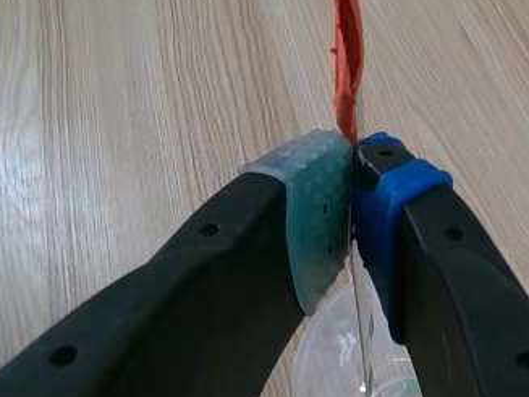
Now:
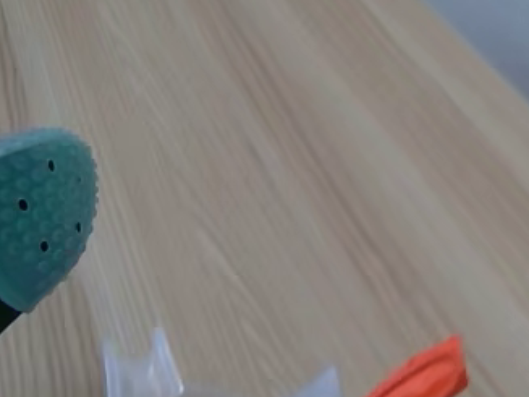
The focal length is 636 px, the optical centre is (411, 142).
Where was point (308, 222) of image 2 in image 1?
[522, 113]
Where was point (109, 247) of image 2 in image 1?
[332, 126]
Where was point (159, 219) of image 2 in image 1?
[376, 102]
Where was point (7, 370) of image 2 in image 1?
hidden
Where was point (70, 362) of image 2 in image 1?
hidden
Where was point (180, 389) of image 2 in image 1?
hidden
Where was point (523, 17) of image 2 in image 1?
out of view
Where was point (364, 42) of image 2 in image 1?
out of view
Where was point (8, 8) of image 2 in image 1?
out of view
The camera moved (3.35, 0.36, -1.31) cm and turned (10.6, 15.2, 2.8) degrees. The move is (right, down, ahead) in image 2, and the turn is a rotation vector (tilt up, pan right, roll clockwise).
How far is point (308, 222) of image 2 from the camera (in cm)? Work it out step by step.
In image 1: (522, 113)
Lens distortion: small
Corrected for the turn = (522, 113) rotated by (-10.6, -15.2, -2.8) degrees = (353, 230)
Shift in x = 353 - 308 = 45 px
Pixels from centre = 353 - 411 = -58 px
Depth = (focal length * move right - pixels from centre * move ahead) / shift = (636 * 3.35 - (-58) * (-1.31)) / 45 = (2130.6 - 75.98) / 45 = 2054.62 / 45 = 45.7 cm
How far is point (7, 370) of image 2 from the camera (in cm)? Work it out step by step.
In image 1: hidden, so can't triangulate
Estimated depth ~ 34.1 cm
